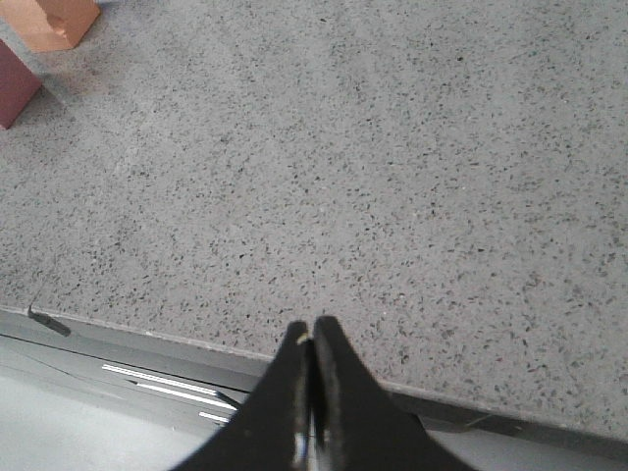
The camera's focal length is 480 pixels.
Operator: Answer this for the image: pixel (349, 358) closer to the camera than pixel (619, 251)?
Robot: Yep.
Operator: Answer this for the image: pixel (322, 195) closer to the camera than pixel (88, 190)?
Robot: Yep.
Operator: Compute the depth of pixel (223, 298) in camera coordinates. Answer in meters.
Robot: About 0.270 m.
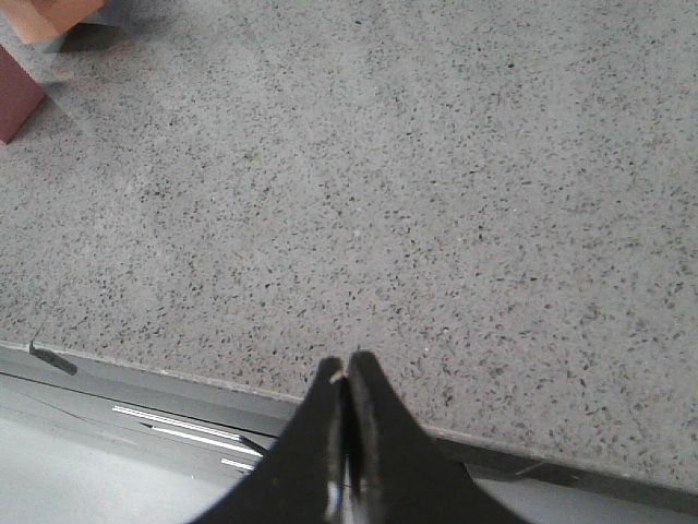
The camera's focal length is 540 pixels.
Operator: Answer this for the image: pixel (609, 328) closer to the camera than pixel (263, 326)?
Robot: Yep.
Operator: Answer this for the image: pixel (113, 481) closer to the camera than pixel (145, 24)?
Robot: Nope.
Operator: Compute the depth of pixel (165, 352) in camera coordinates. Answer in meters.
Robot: About 0.278 m.
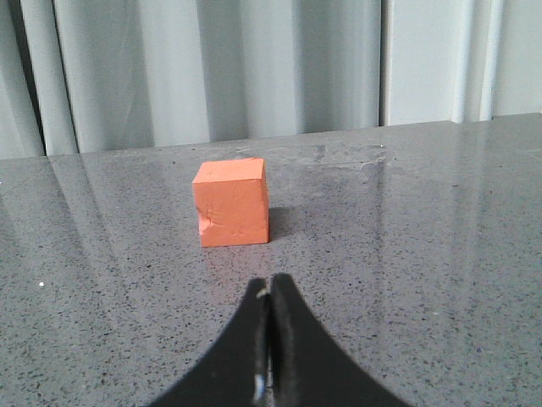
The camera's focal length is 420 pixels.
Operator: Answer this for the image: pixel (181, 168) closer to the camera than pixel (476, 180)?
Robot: Nope.
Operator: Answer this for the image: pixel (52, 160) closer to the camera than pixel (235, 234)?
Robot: Nope.
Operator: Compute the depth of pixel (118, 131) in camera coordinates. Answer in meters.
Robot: About 0.731 m.
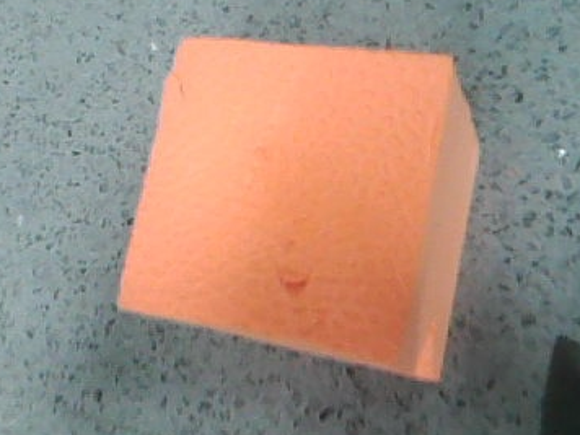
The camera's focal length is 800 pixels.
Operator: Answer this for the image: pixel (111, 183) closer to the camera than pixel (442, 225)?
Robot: Nope.
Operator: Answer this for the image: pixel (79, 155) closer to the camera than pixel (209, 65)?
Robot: Nope.
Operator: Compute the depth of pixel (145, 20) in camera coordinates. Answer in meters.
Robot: About 0.250 m.
